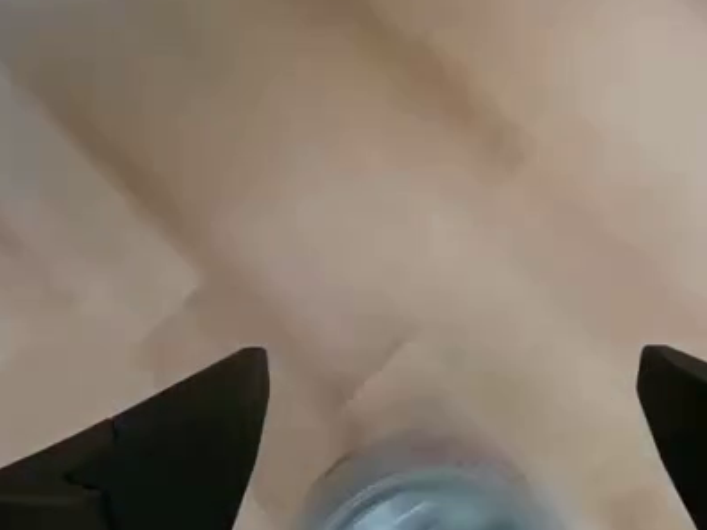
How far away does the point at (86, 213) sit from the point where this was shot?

In camera coordinates, the point at (86, 213) has a depth of 263 mm.

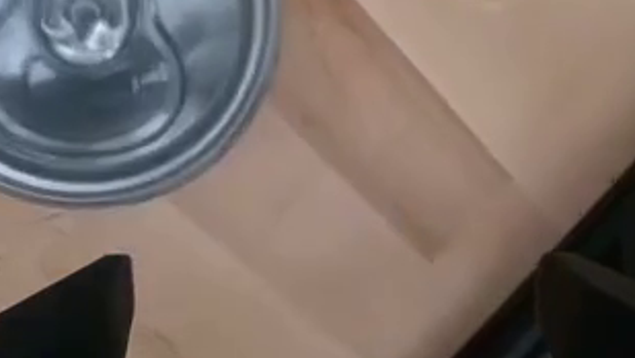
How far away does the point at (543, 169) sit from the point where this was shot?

In camera coordinates, the point at (543, 169) has a depth of 257 mm.

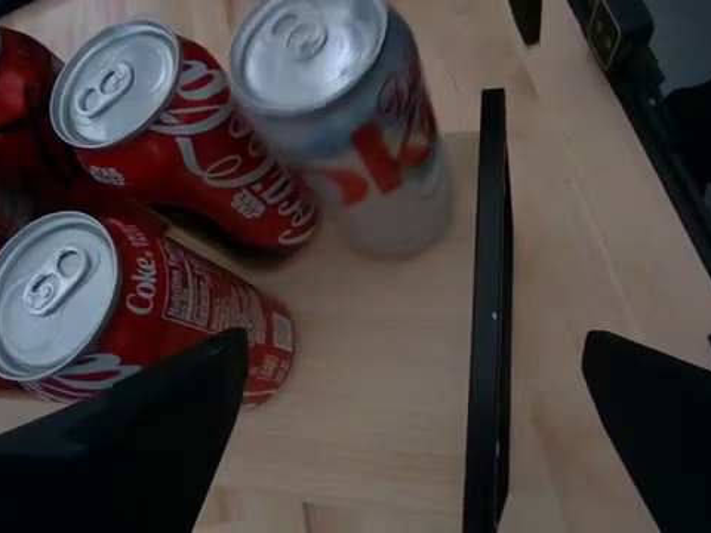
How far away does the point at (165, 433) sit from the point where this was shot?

In camera coordinates, the point at (165, 433) has a depth of 74 mm.

